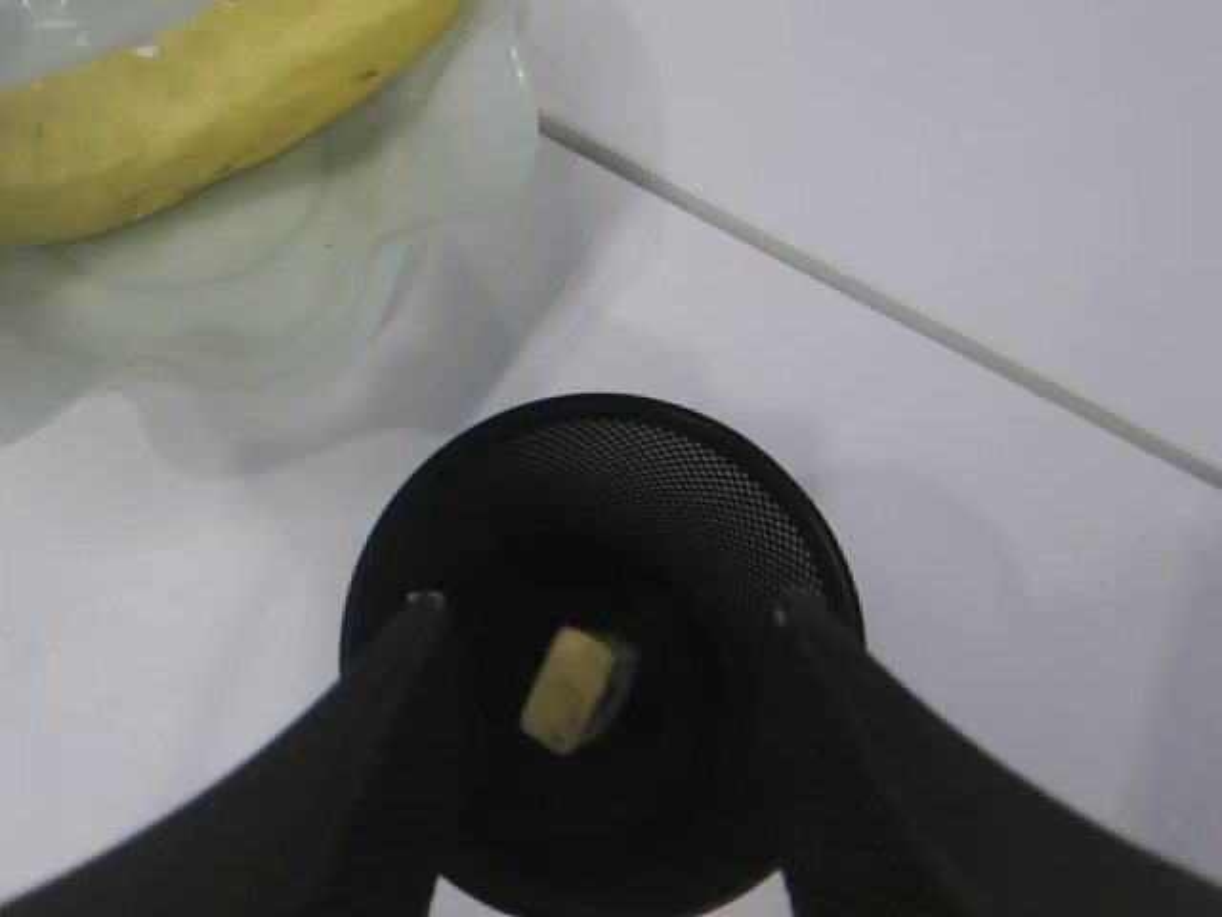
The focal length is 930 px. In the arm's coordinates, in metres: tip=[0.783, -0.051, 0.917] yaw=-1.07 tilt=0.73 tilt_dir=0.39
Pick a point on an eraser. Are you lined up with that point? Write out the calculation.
Eraser: at (569, 690)
Spot straight below the gripper: (559, 658)
Offset right in the image ≈ 0.003 m
Offset up in the image ≈ -0.007 m
Image right, in the arm's axes = (cos(yaw), sin(yaw)) = (cos(-1.07), sin(-1.07)) = (0.480, -0.877)
Image up, in the arm's axes = (-sin(yaw), cos(yaw)) = (0.877, 0.480)
Move = offset right × image right + offset up × image up = 0.003 × (0.480, -0.877) + (-0.007) × (0.877, 0.480) = (-0.005, -0.006) m
New position = tip + move = (0.783, -0.051) + (-0.005, -0.006) = (0.778, -0.057) m
Length of the move = √((-0.005)² + (-0.006)²) = 0.008 m
Lined up (within 0.02 m)? 0.008 < 0.02, so yes
